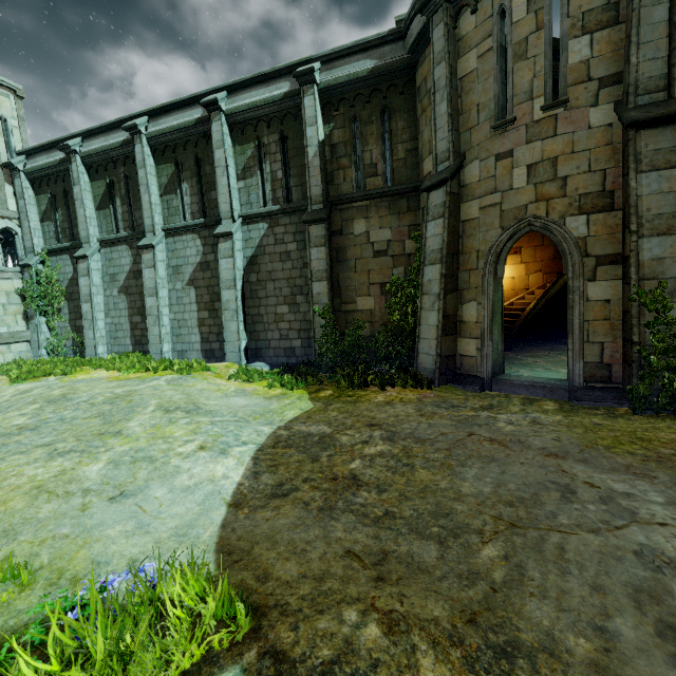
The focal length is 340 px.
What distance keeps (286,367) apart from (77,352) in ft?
36.5

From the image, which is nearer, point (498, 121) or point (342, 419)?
point (342, 419)

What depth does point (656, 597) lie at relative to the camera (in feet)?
8.50

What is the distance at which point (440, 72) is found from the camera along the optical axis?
28.3ft

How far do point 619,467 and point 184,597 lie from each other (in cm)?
515

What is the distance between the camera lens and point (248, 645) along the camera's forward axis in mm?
2170

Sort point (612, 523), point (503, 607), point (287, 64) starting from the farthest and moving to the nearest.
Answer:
point (287, 64)
point (612, 523)
point (503, 607)

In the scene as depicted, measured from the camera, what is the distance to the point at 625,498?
378cm

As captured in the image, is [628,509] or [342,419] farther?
[342,419]

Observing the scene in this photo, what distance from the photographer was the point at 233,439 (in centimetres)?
550

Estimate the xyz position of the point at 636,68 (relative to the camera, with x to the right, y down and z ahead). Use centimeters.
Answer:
(553, -501, 627)

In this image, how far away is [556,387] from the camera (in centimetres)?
751

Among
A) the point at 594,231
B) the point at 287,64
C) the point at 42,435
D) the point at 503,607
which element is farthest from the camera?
the point at 287,64

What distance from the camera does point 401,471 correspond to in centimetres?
468

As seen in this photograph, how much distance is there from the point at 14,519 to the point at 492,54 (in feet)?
38.6

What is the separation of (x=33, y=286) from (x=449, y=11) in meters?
19.4

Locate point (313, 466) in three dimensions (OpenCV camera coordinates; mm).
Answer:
(-355, 1835, 4832)

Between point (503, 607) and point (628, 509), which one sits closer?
point (503, 607)

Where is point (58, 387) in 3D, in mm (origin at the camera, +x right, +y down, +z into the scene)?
(-8401, 1477, 10164)

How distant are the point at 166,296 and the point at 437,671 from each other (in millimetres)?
14691

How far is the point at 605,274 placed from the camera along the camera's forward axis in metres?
6.95

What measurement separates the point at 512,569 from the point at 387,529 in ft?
3.85

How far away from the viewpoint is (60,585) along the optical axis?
294cm
